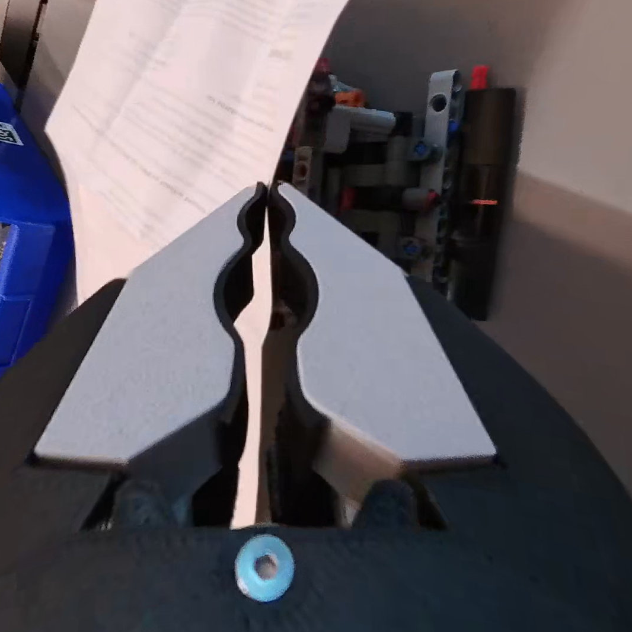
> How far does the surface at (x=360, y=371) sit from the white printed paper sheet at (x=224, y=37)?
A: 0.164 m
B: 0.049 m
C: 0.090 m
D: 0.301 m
A
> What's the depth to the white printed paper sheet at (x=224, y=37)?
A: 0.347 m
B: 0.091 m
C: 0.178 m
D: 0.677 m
C
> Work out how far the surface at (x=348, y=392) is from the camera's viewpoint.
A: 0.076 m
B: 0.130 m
A
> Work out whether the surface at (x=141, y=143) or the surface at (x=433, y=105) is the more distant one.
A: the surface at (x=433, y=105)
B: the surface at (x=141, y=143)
B
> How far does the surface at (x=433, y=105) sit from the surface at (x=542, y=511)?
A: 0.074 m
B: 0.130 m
B
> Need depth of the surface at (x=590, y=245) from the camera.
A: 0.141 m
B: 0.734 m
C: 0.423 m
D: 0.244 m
A
